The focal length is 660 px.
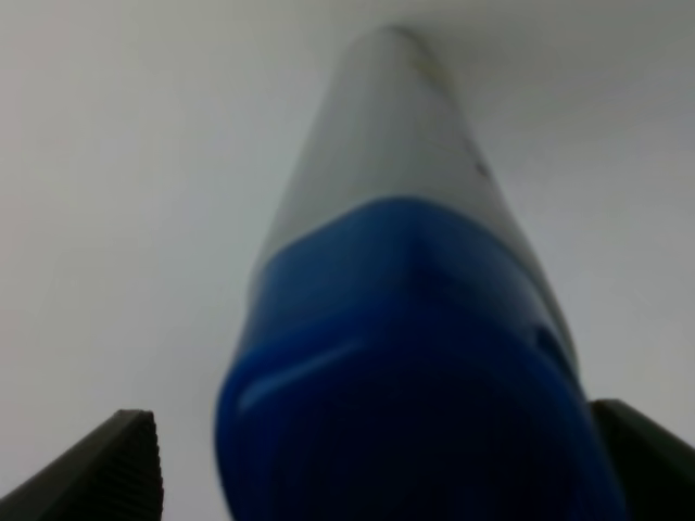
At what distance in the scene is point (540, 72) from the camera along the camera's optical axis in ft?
0.644

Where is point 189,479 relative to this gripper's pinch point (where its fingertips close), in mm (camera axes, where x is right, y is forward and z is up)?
(-71, 149, -58)

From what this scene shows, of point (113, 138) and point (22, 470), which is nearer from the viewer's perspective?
point (113, 138)

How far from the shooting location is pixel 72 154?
0.215m

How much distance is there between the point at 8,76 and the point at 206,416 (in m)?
0.138

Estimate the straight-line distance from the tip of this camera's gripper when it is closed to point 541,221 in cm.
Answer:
11.8

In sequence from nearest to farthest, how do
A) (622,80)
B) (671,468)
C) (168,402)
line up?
(671,468)
(622,80)
(168,402)

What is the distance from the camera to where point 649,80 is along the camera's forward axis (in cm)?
19.5

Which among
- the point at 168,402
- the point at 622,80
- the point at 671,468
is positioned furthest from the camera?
the point at 168,402

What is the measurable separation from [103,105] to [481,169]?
11.9 cm

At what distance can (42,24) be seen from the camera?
0.198 meters

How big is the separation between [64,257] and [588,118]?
17.9 cm

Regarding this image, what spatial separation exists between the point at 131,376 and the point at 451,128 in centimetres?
15.0

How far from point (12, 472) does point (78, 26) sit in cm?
18.3

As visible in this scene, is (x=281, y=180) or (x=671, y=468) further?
(x=281, y=180)

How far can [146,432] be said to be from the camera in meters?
0.113

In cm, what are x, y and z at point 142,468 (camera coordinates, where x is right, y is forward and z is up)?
(-3.5, 11.1, -3.4)

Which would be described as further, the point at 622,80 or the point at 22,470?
the point at 22,470

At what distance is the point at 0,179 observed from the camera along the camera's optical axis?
0.219 metres

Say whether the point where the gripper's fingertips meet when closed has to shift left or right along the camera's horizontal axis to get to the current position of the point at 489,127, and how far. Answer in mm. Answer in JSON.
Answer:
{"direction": "right", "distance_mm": 39}

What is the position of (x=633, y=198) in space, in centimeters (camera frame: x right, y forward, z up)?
(8.9, 21.1, 2.1)

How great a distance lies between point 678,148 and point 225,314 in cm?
15.9

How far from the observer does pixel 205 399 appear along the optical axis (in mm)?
255

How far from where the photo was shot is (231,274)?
0.231m

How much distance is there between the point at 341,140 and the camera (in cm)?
19.8

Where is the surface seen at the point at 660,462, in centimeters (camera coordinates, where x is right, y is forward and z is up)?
(4.4, 9.4, -2.8)

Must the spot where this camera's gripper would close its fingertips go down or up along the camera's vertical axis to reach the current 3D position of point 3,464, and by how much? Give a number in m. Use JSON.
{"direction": "down", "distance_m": 0.051}
